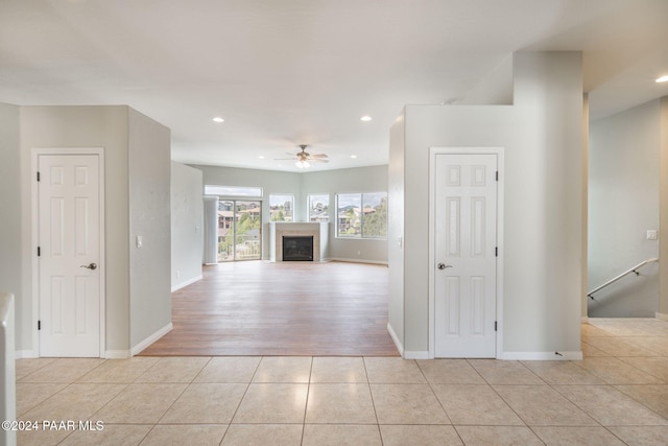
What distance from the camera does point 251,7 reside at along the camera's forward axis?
2.50 meters

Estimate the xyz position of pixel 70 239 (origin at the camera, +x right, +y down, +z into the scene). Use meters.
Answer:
(-2.75, 0.17, 3.30)

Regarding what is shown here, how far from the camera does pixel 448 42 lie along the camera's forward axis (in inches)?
117

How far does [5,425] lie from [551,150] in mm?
4316

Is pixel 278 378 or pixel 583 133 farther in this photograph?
pixel 583 133

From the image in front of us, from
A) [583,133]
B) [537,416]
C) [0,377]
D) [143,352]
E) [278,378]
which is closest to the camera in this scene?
[0,377]

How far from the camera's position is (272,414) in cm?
236

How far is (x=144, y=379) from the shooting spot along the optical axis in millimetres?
2855

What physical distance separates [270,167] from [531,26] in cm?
847

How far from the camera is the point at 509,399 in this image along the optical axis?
2545 mm

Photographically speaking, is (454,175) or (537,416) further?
(454,175)

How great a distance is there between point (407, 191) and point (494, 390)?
193cm

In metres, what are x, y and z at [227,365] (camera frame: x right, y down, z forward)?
(-1.06, 1.40, 3.13)

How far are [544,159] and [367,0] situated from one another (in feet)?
7.60

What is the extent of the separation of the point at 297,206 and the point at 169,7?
8.98 meters

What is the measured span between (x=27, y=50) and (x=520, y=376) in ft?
18.6

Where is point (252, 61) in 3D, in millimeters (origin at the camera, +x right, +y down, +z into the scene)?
(-866, -1711, 3346)

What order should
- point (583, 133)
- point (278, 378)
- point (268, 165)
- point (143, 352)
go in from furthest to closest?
point (268, 165) > point (583, 133) > point (143, 352) > point (278, 378)

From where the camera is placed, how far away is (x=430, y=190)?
3.26m

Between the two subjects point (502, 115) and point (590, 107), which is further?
point (590, 107)

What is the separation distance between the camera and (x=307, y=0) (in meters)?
2.41

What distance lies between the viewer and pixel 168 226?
4.16 meters

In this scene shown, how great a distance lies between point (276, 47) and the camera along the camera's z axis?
10.1 ft
